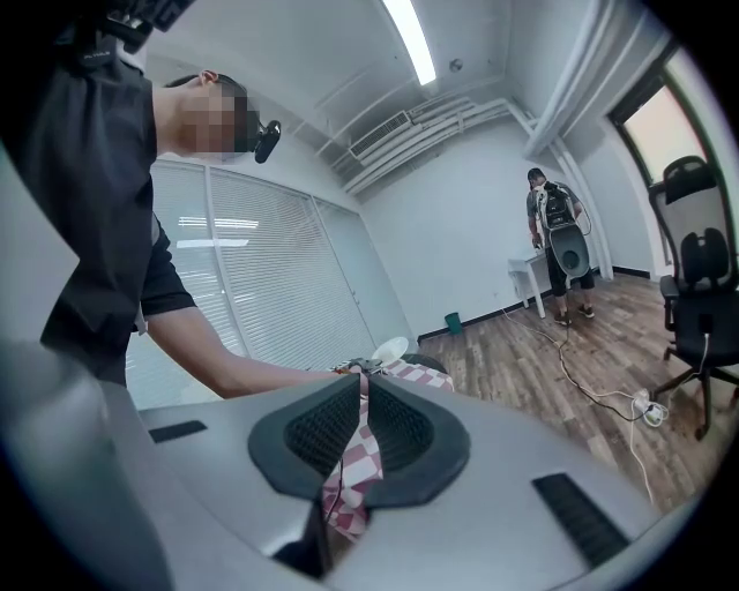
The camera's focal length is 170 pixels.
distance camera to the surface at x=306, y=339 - 1099 mm
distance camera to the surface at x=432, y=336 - 2727 mm
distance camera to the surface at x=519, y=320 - 1825 mm
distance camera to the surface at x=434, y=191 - 2330 mm
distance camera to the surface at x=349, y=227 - 2215 mm
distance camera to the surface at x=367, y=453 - 376 mm
